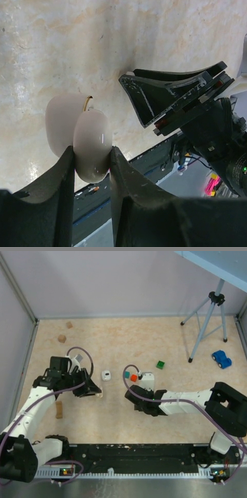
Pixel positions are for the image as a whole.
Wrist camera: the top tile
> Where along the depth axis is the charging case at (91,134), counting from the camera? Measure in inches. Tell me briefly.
Roughly 4.7 in.
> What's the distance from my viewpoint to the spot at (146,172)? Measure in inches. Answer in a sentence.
Its depth is about 20.0 in.
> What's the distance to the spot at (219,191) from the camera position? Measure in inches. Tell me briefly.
Estimated at 39.1 in.
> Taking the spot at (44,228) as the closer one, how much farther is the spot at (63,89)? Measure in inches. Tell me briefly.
Around 8.3 in deeper.
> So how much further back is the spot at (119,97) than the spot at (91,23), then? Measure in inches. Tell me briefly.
Just about 3.6 in.
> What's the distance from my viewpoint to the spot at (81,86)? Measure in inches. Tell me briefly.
Estimated at 11.0 in.
